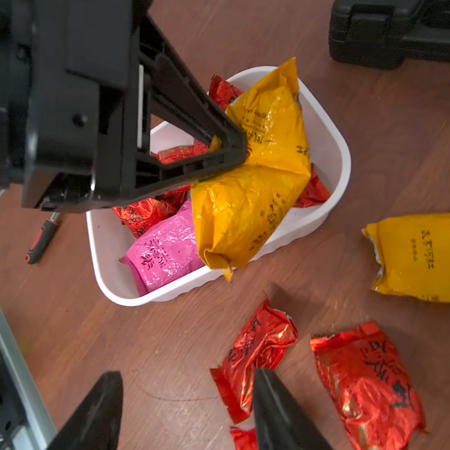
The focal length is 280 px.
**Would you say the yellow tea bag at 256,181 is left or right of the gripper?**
I'd say right.

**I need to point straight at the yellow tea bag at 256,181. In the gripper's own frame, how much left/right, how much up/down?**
It's 3.2 centimetres to the right and 4.7 centimetres up in the gripper's frame.

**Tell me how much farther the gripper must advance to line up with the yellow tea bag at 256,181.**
About 7.2 centimetres along the axis.

